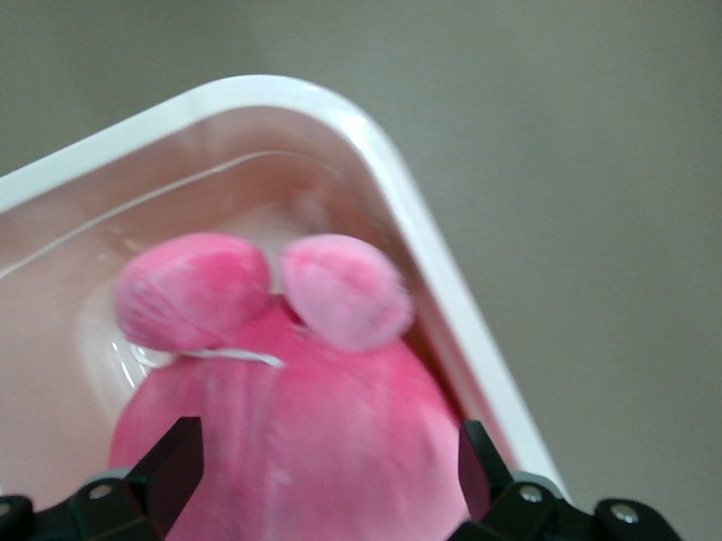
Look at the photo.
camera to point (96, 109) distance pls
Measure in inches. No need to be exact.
~11 in
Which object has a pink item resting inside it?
The white-rimmed container
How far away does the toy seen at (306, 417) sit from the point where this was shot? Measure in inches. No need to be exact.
~7 in
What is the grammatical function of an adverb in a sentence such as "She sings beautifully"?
The adverb modifies the verb by describing how the action is performed.
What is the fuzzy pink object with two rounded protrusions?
It appears to be a soft plush toy.
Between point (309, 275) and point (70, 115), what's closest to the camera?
point (309, 275)
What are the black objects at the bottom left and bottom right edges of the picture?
The fingers of a gripper
